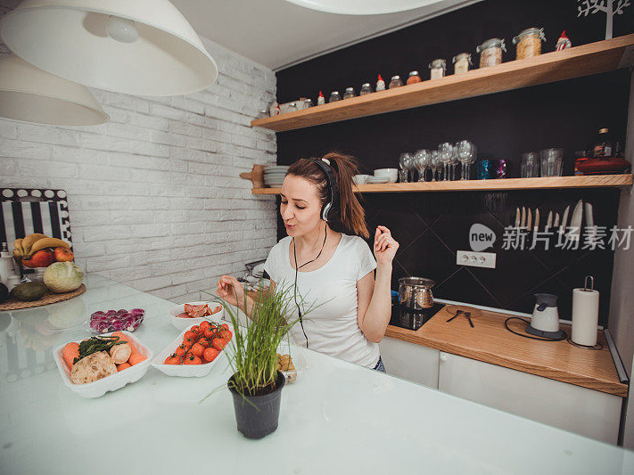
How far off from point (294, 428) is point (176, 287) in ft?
6.55

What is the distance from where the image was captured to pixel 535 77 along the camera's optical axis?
170cm

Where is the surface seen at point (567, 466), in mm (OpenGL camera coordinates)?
(391, -358, -515)

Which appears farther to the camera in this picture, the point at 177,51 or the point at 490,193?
the point at 490,193

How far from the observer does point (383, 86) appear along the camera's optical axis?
2.11 metres

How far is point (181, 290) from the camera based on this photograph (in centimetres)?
238

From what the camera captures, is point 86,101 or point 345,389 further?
point 86,101

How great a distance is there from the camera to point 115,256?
6.51 feet

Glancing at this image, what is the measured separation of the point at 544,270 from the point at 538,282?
0.08 meters

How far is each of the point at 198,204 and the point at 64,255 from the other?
1034 mm

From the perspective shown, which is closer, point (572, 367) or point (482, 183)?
point (572, 367)

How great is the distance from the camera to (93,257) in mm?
1879

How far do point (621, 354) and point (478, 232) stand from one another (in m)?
0.89

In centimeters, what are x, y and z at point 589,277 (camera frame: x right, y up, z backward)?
(142, -21, -172)

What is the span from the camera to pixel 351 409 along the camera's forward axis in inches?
25.7

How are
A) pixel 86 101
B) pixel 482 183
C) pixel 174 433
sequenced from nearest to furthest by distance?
pixel 174 433
pixel 86 101
pixel 482 183

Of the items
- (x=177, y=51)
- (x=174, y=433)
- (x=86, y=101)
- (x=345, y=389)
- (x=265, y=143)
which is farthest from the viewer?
(x=265, y=143)

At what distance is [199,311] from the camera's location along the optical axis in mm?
1125

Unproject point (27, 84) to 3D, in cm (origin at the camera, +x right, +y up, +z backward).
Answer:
(-92, 49, -101)

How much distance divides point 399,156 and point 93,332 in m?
1.90

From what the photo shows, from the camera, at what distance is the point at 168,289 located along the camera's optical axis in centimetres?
230

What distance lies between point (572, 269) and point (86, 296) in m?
2.44

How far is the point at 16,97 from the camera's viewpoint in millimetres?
1241
